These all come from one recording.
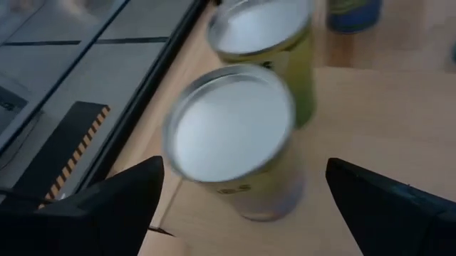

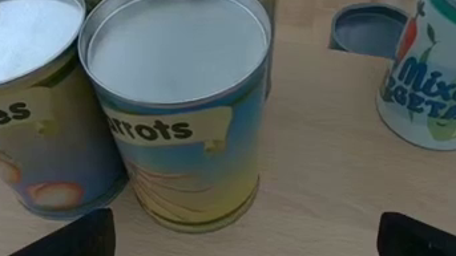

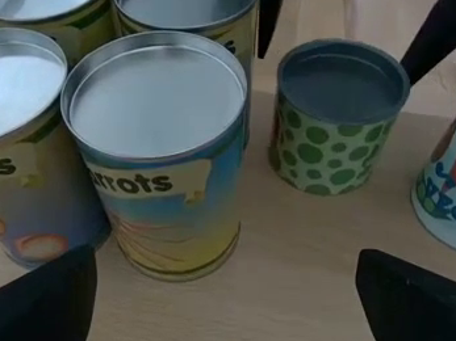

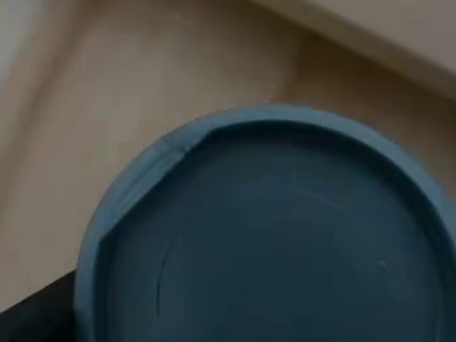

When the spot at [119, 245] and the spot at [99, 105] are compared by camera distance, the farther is the spot at [99, 105].
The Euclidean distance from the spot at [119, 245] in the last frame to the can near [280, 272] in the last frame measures 29 mm.
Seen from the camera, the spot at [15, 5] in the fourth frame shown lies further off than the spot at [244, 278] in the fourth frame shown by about 90 mm.
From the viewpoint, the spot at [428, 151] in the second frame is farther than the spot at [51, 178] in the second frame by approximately 58 mm.
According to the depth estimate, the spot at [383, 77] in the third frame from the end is 280 mm from the camera.
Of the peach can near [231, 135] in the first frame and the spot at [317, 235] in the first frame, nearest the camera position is the peach can near [231, 135] in the first frame.
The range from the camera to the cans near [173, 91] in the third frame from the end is 140 mm.
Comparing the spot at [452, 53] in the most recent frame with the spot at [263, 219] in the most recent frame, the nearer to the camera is the spot at [263, 219] in the most recent frame.
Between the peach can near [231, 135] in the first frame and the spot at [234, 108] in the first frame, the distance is 15 mm.
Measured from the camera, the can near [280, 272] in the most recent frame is 76 mm away.
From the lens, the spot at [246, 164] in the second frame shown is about 183 mm away.
